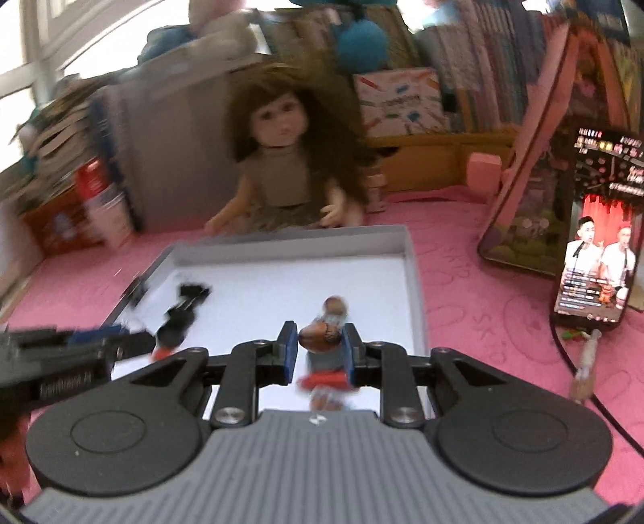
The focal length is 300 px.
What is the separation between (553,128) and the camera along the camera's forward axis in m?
0.17

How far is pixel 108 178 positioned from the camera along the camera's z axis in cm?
42.0

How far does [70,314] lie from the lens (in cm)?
33.4

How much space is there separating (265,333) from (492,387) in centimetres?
22.2

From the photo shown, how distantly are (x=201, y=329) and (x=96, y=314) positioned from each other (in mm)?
196

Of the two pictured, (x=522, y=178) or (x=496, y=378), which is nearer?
(x=496, y=378)

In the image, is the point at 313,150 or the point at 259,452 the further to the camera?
the point at 313,150

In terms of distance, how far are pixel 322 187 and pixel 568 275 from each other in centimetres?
28.8

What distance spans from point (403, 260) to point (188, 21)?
22.53 inches

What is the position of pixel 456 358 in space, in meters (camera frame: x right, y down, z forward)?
(0.042, 0.031, 0.081)

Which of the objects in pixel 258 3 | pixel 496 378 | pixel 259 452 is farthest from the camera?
pixel 258 3

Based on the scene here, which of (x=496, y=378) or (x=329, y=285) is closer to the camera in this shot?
(x=496, y=378)

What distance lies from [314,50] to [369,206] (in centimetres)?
26.7

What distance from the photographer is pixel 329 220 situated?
0.33 metres

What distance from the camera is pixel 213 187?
1.527ft

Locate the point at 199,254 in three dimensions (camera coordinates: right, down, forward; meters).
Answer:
(-0.156, -0.004, 0.368)

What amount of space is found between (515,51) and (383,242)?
391 mm

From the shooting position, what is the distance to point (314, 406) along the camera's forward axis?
18.9 cm

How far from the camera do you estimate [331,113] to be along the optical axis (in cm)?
33.2

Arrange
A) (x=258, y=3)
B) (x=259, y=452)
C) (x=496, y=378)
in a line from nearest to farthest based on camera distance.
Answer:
(x=259, y=452), (x=496, y=378), (x=258, y=3)

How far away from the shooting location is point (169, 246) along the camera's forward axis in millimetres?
368

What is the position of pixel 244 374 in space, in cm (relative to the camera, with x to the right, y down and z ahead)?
(-2.0, 3.1, 7.5)

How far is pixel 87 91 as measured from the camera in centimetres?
36.7
